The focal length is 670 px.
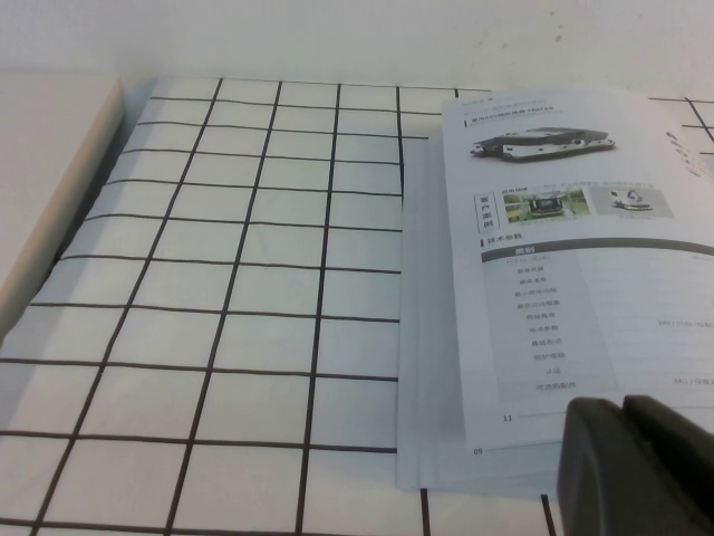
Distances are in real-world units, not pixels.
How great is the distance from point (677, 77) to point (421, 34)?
212 millimetres

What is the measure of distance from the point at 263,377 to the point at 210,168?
189mm

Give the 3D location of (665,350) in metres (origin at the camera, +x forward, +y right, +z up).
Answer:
(0.276, 0.127, -0.030)

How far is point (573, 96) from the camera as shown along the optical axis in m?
0.436

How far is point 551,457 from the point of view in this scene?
0.291 m

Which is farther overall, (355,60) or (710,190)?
(355,60)

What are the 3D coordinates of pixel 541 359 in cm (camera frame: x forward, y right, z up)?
(27.9, 7.8, -3.4)

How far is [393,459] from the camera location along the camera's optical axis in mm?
290

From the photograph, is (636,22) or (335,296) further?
(636,22)

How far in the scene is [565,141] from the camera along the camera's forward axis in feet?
1.300

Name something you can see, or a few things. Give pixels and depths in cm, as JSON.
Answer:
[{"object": "pale raised slab", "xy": [46, 166], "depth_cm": 43.5}]

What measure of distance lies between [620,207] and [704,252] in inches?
1.78

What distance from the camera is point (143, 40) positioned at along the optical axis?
522mm

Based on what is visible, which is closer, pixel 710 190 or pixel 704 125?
pixel 710 190

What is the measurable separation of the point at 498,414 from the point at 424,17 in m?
0.345

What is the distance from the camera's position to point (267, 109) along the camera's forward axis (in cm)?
51.8

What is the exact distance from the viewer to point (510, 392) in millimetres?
272

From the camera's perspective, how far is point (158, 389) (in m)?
0.313
